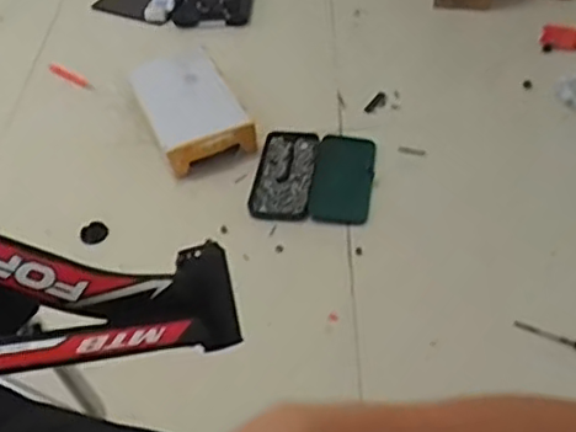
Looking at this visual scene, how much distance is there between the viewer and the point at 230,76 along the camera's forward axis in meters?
1.945

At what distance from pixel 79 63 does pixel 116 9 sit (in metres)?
0.240

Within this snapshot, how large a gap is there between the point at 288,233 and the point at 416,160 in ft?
1.136

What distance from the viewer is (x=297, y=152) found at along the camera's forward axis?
1.591m

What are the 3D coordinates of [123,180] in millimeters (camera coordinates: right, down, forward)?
(-355, -78, 1611)

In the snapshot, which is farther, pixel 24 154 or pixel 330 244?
pixel 24 154

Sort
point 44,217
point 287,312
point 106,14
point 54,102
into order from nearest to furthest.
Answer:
point 287,312, point 44,217, point 54,102, point 106,14

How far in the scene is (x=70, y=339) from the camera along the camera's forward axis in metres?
0.802

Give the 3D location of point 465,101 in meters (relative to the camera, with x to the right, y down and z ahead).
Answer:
(0.406, -0.261, 1.666)

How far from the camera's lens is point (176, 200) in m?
1.554

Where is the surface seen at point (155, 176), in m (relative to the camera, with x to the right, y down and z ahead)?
(-0.284, -0.085, 1.595)

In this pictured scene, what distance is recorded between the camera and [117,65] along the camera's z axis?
6.079 feet

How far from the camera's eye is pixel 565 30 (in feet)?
5.991

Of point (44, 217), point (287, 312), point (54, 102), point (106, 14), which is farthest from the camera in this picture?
point (106, 14)

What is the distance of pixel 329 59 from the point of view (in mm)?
1865

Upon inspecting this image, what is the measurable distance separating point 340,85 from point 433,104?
0.283 metres

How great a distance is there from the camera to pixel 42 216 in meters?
1.619

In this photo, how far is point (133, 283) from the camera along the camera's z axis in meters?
0.827

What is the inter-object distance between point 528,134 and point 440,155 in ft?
0.812

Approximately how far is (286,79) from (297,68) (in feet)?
0.132

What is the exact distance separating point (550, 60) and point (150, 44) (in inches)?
38.80

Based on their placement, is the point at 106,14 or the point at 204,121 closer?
the point at 204,121

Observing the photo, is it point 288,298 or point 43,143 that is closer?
point 288,298
